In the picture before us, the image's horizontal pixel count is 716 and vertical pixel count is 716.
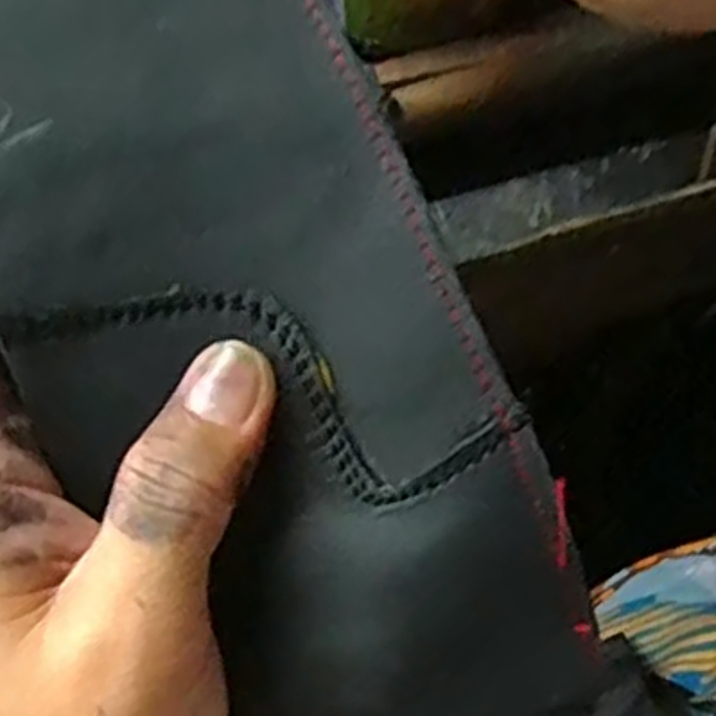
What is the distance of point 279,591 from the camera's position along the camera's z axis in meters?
0.19

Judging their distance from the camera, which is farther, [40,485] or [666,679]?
[666,679]

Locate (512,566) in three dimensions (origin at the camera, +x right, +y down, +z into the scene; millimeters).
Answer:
(28, 38, 189)

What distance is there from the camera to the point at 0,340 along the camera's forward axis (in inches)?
7.23

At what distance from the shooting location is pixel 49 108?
0.19m

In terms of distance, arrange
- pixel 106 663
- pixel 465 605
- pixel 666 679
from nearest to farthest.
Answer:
pixel 106 663
pixel 465 605
pixel 666 679

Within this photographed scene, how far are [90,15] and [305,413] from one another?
0.08 meters

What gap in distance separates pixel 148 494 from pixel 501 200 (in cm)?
19.7

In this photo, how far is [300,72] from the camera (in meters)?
0.20

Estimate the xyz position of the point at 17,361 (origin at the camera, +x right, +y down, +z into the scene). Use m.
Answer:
(-0.061, 0.001, 0.184)

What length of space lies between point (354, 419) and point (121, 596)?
0.176 ft

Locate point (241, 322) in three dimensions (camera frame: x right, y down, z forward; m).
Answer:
(-0.022, -0.006, 0.193)

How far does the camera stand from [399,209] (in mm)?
195

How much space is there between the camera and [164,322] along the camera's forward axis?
0.629 ft

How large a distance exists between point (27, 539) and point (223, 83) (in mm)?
90

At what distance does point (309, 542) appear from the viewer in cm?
19.0

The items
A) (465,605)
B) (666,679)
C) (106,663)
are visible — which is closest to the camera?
(106,663)

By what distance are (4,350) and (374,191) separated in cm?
7.3

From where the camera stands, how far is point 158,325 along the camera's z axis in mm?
192

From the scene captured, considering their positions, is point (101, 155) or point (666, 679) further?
point (666, 679)

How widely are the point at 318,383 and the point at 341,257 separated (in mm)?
24

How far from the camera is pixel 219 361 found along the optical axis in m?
0.19
